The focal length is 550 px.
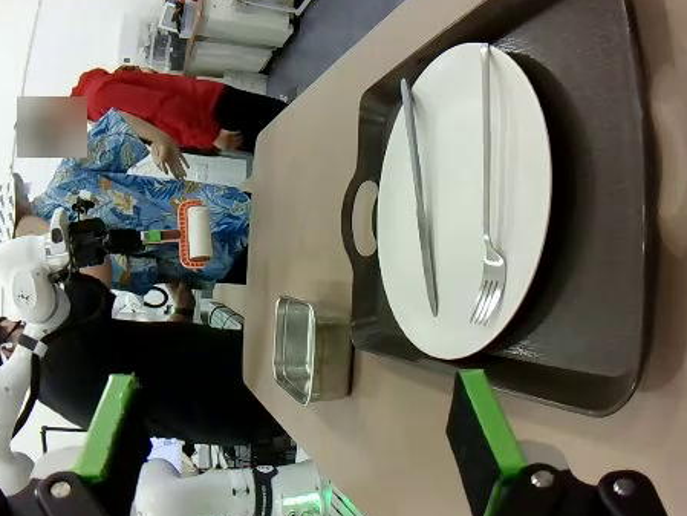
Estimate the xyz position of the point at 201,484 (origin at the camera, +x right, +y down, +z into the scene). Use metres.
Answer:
(-0.286, 0.467, 1.042)

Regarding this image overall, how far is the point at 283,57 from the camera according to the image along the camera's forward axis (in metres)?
4.524

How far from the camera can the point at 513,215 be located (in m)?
0.376

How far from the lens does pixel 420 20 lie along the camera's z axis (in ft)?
1.821

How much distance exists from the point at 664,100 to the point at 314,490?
3.426 ft

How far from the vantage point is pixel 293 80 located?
13.517 ft

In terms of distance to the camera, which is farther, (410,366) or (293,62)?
(293,62)

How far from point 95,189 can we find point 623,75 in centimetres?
167.8

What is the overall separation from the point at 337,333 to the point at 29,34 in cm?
473.2

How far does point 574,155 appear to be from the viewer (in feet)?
1.116

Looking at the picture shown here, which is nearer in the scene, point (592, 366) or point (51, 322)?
point (592, 366)

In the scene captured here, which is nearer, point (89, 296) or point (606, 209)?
point (606, 209)

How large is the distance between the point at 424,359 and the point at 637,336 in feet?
0.774

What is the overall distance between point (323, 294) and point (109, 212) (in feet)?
3.812

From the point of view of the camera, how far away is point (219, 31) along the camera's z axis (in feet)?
13.114

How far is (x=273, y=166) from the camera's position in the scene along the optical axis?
3.667 ft

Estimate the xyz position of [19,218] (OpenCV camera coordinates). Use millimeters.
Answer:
(-1028, -120, 1542)

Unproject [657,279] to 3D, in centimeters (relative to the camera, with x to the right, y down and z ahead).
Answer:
(17.8, 1.3, 28.0)

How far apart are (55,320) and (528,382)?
91.3 cm

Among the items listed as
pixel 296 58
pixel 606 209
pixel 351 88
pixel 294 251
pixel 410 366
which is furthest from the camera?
pixel 296 58

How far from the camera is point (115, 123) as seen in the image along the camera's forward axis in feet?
5.522

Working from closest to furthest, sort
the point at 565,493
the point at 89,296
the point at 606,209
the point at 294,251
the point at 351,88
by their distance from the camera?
the point at 565,493 → the point at 606,209 → the point at 351,88 → the point at 294,251 → the point at 89,296

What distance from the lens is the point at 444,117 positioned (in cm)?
46.9
